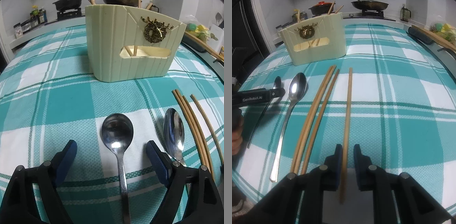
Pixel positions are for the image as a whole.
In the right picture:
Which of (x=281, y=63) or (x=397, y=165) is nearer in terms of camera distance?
(x=397, y=165)

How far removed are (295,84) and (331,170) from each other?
0.169 metres

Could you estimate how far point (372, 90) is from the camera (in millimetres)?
176

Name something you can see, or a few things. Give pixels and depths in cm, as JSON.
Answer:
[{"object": "single chopstick", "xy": [347, 110], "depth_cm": 15.8}]

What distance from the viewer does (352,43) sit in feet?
1.034

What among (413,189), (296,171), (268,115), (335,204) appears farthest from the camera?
(268,115)

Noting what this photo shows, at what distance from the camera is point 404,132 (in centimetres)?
12.6

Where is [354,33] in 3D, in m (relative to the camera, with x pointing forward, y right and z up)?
(0.409, 0.047, 0.383)

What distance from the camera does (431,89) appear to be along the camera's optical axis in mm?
163

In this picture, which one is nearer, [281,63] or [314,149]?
[314,149]

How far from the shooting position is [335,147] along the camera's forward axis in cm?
12.8

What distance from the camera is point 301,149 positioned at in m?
0.127

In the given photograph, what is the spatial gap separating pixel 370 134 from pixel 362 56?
0.700 ft

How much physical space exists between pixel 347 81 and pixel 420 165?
184mm

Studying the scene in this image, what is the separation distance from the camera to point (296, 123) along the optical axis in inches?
6.15

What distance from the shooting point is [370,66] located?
0.218m

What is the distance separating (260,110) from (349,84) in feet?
0.704

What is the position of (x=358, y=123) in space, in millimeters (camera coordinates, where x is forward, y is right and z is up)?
(144, 19, -16)
